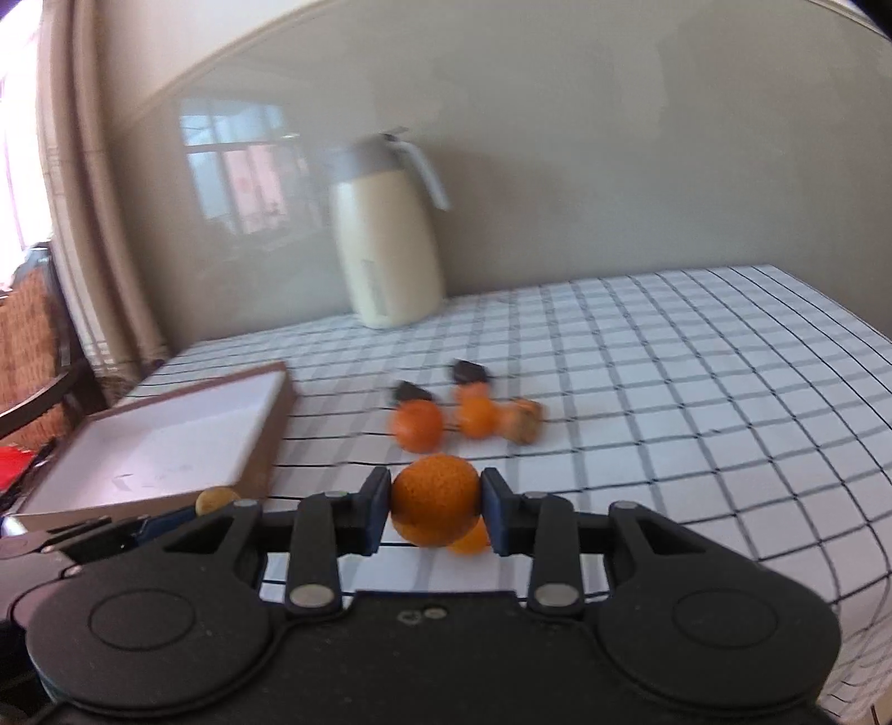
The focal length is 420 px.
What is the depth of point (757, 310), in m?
0.402
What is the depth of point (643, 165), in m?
0.515
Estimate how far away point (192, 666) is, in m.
0.036
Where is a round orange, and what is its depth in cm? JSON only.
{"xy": [431, 496], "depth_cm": 12.5}
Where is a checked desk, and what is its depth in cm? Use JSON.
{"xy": [696, 380], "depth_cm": 32.0}
